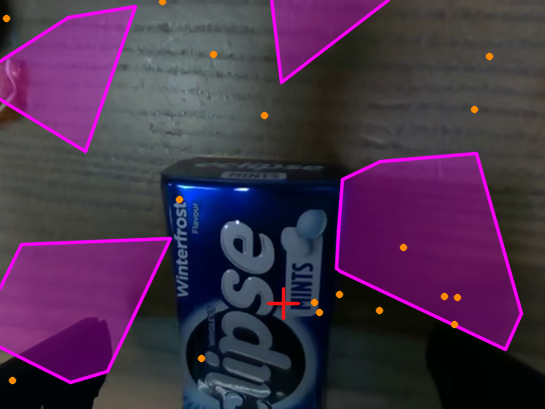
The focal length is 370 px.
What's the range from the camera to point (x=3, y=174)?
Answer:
0.095 metres
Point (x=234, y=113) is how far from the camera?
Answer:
0.087 metres
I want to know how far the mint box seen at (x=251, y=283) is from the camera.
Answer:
0.078 metres
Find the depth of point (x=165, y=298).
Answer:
0.101 metres
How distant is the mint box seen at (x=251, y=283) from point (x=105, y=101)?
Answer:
0.054 metres
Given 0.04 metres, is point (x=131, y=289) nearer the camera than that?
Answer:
nope
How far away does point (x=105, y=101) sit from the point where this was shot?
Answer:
0.087 metres
